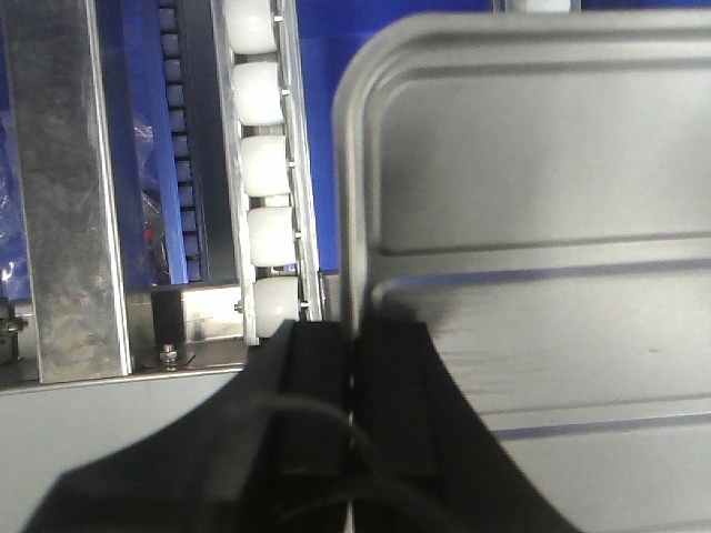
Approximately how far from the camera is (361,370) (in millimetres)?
95

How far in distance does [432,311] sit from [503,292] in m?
0.02

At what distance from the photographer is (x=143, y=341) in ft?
0.88

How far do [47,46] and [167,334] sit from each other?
147 millimetres

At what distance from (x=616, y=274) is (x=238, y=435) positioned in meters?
0.10

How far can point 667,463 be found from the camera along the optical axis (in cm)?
14.3

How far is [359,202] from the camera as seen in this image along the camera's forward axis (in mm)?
110

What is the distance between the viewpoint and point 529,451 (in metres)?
0.14

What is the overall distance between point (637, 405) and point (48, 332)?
0.24 meters

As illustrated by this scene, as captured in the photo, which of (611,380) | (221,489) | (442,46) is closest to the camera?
(221,489)

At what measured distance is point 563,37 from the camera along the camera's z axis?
0.343ft

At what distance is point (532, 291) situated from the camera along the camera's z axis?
5.01 inches

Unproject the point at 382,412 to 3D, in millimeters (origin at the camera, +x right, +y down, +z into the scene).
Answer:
(6, 25, 81)

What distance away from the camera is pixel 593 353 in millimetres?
134

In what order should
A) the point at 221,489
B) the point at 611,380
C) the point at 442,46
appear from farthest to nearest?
the point at 611,380 > the point at 442,46 > the point at 221,489

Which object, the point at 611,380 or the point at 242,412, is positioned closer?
the point at 242,412

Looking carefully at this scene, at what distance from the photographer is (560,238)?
0.12 meters

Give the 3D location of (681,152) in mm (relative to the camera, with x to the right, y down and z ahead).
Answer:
(72, -19, 117)

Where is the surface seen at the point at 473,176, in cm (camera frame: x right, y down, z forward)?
(2.7, -1.4, 11.4)

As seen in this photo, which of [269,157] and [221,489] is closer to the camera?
[221,489]

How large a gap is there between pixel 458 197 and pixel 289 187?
16.3 cm

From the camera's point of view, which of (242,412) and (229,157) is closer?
(242,412)

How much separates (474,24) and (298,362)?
0.07 metres
